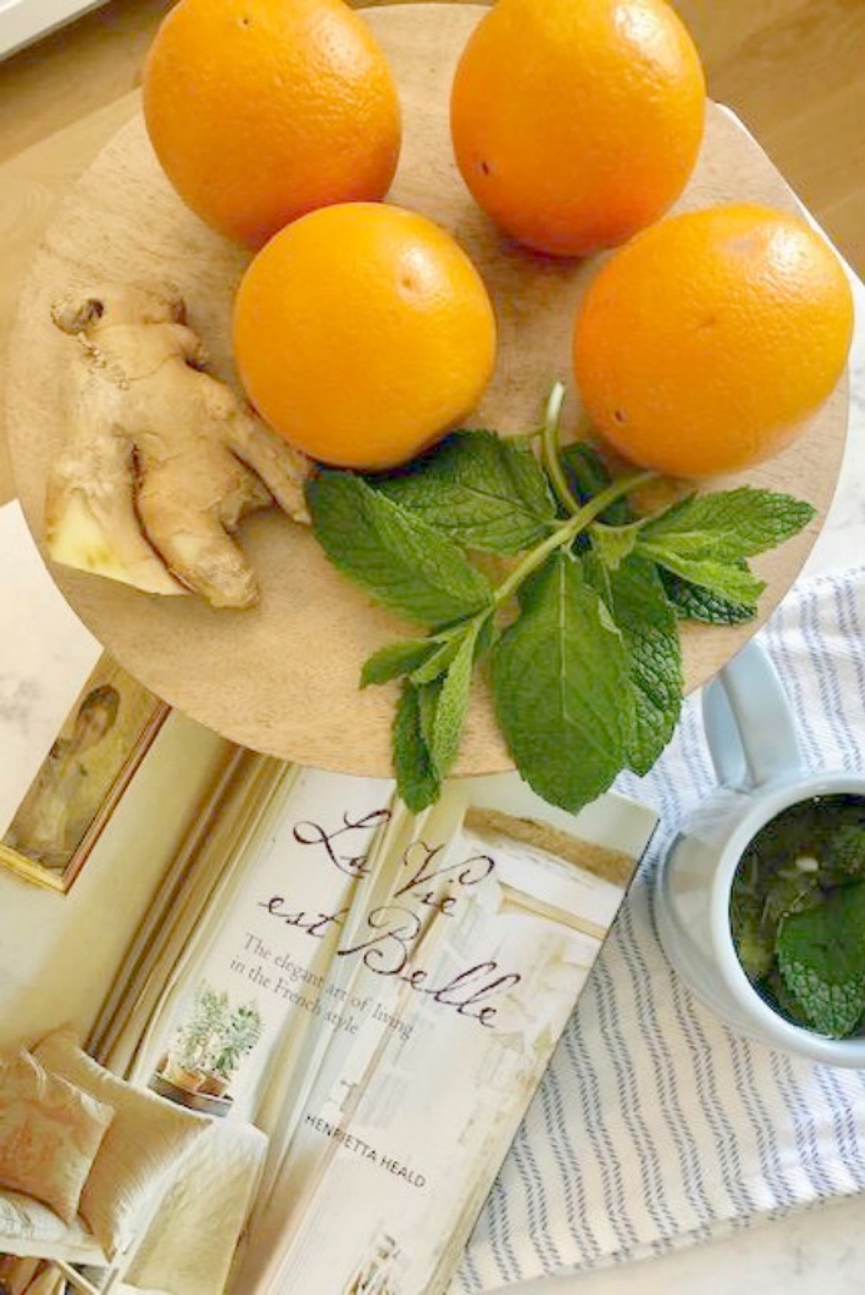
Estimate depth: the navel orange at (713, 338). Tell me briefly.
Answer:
Close to 550 millimetres.
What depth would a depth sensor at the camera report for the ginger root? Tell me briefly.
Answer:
Depth: 594 millimetres.
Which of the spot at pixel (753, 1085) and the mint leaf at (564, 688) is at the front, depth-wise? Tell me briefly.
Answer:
The mint leaf at (564, 688), by the look of it.
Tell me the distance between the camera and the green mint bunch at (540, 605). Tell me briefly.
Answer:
Close to 581 millimetres.
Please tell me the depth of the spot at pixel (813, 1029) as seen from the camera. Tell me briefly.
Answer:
About 631 millimetres from the camera.
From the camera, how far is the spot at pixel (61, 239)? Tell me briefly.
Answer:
Around 634 millimetres.
